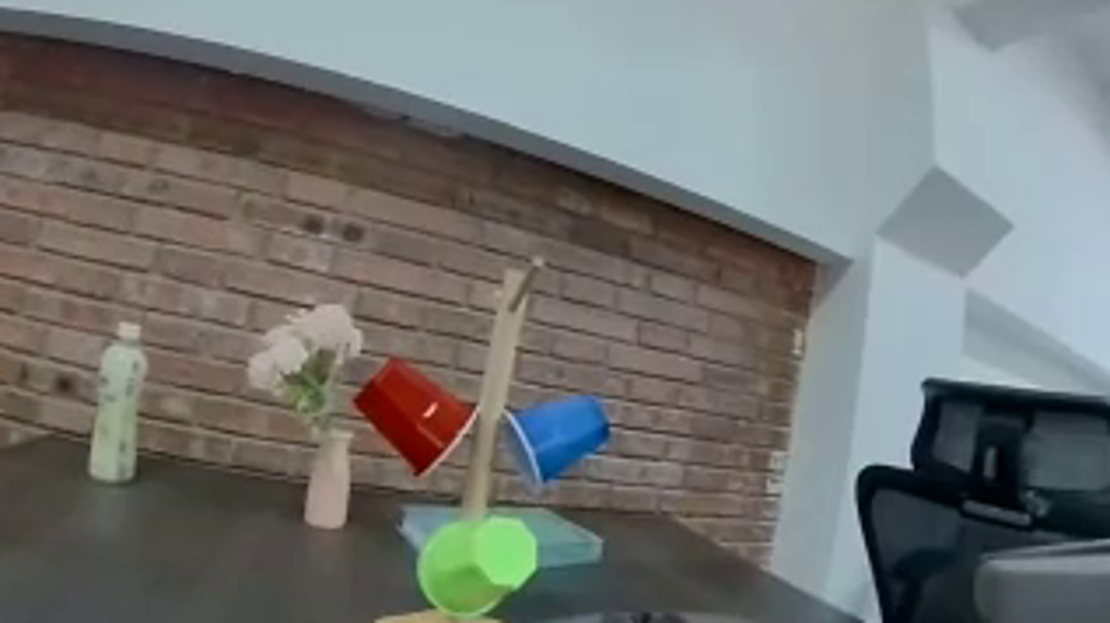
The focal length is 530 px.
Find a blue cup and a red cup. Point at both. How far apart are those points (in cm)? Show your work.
Blue cup: pixel (558, 435), depth: about 42.1 cm
Red cup: pixel (400, 400), depth: about 36.7 cm
Offset across the image: about 11.5 cm
Depth offset = 42.1 - 36.7 = 5.4 cm
Straight-line distance = sqrt(offset across the image^2 + depth offset^2) = sqrt(11.5^2 + 5.4^2) = 12.7 cm
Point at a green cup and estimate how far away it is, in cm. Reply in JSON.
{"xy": [470, 568], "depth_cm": 31.7}
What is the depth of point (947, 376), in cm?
128.6
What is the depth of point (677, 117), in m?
1.00
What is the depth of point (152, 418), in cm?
71.0
